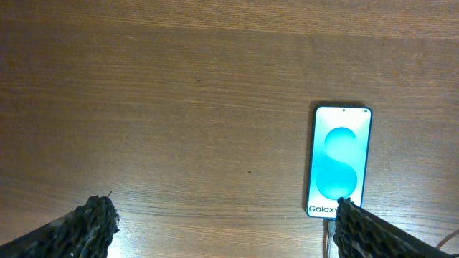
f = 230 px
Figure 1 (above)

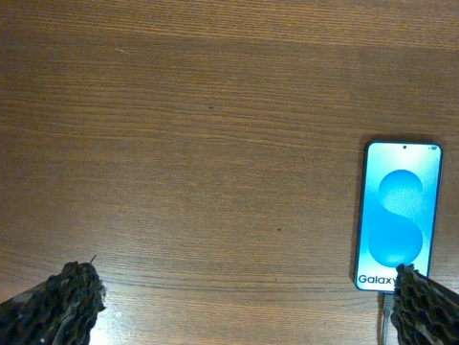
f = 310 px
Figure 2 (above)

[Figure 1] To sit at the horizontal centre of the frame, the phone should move left.
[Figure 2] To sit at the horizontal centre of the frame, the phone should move left.
